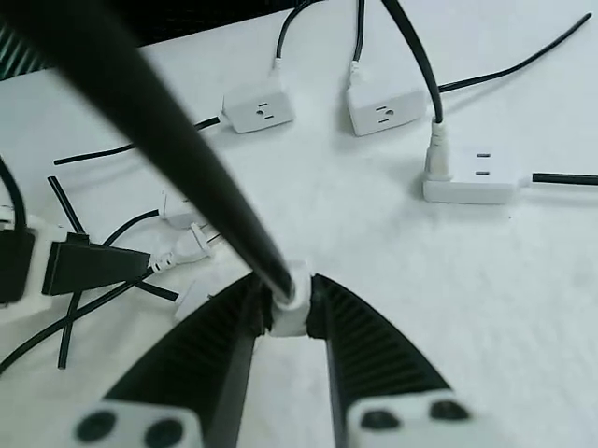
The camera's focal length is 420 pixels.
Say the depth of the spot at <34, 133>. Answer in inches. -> 15.9 in.
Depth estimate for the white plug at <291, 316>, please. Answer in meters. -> 0.121 m.
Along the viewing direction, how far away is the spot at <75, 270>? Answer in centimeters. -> 20.9 cm.
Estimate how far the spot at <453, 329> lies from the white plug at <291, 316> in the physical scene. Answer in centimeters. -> 12.8 cm.
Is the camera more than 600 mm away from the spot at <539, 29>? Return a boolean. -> False
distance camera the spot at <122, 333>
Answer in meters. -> 0.266 m.
